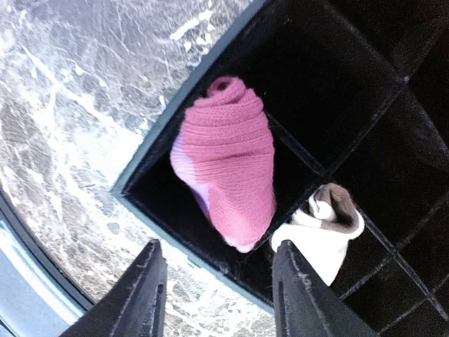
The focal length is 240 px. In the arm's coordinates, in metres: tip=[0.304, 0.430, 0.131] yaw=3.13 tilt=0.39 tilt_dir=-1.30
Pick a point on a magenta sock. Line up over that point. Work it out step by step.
Magenta sock: pixel (222, 156)
Where the gripper would land: (231, 206)
Gap right in the picture ~ -0.004 m
Gap up in the picture ~ 0.028 m
Picture right, in the arm's axes = (cos(yaw), sin(yaw)) = (cos(3.13), sin(3.13)) = (-1.000, 0.012)
Picture up, in the arm's axes = (-sin(yaw), cos(yaw)) = (-0.012, -1.000)
Move = gap right * picture right + gap up * picture up = -0.004 * (-1.000, 0.012) + 0.028 * (-0.012, -1.000) = (0.004, -0.028) m
Target = tip + move = (0.304, 0.430) + (0.004, -0.028) = (0.308, 0.402) m
Length of the move = sqrt(0.004**2 + (-0.028)**2) = 0.028 m
Lined up to begin with (within 0.02 m)? 0.028 >= 0.02, so no
